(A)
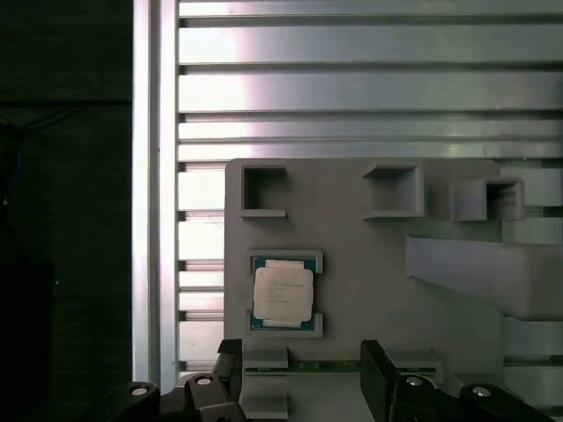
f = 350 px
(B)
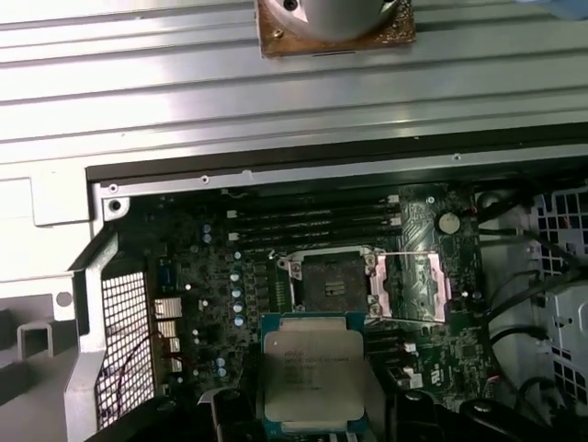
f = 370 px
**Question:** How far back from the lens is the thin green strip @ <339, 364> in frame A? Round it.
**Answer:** 26cm

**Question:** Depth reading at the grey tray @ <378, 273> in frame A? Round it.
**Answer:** 27cm

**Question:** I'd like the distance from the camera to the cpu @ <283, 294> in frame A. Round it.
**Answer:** 26cm

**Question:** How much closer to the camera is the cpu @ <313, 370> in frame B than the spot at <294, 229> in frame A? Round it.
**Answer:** 12cm

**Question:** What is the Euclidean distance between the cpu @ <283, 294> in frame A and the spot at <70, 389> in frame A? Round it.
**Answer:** 120cm

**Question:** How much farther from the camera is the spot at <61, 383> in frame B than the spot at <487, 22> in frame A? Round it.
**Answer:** 7cm

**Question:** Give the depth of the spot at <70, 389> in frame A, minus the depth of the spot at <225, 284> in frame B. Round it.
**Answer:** 77cm

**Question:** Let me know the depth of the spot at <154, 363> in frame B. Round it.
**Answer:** 31cm

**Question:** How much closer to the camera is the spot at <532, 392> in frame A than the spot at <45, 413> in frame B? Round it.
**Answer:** 8cm

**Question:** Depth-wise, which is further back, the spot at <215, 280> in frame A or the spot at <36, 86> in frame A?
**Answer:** The spot at <36, 86> in frame A

